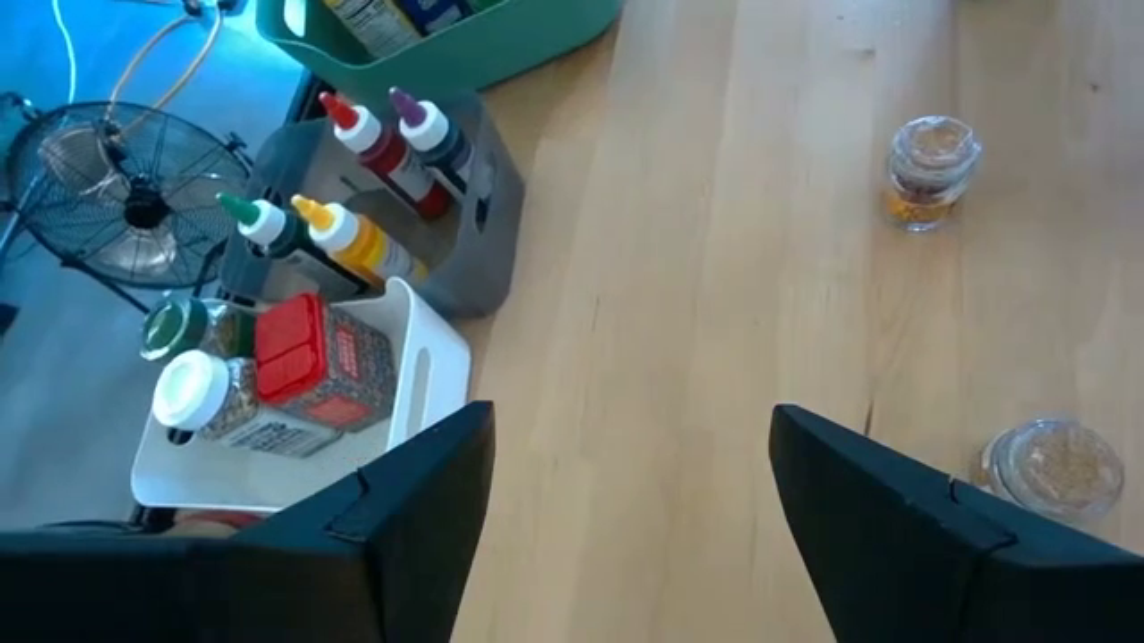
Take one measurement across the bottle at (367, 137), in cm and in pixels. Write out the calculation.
Physical size ≈ 12.1 cm
Opposite edges: (323, 93), (443, 213)
Size in pixels = √((443 - 323)² + (213 - 93)²) = 170 px
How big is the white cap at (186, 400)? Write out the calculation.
Physical size ≈ 4.2 cm
Opposite edges: (178, 427), (203, 353)
Size in pixels = √((203 - 178)² + (427 - 353)²) = 78 px
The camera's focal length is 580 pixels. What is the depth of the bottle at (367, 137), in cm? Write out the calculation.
Distance = focal length × physical size / size in pixels = 580 × 12.1 / 170 = 41.3 cm
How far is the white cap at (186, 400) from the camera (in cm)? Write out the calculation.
Distance = focal length × physical size / size in pixels = 580 × 4.2 / 78 = 31.2 cm
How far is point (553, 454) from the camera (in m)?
0.36
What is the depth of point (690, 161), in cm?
39.8
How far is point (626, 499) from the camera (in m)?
0.33
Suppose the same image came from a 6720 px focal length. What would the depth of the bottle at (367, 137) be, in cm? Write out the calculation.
Distance = focal length × physical size / size in pixels = 6720 × 12.1 / 170 = 478.3 cm
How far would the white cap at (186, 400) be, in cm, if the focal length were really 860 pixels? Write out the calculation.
Distance = focal length × physical size / size in pixels = 860 × 4.2 / 78 = 46.3 cm
